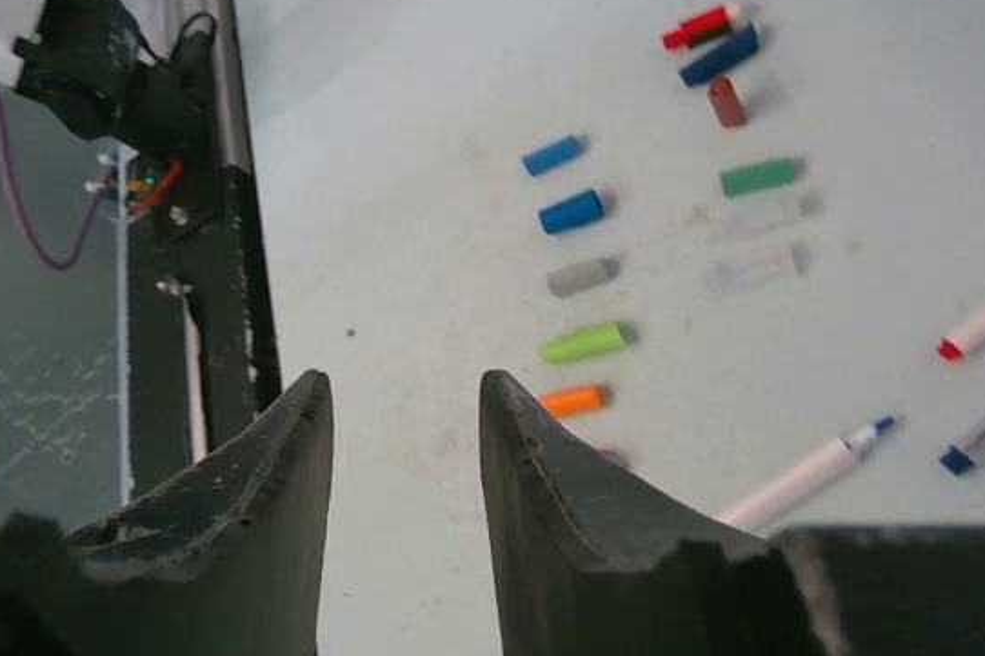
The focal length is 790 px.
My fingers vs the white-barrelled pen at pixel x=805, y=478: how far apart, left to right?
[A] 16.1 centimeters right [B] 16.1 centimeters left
A
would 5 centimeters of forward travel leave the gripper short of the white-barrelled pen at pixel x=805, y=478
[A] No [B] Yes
B
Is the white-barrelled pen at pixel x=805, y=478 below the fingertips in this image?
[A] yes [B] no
A
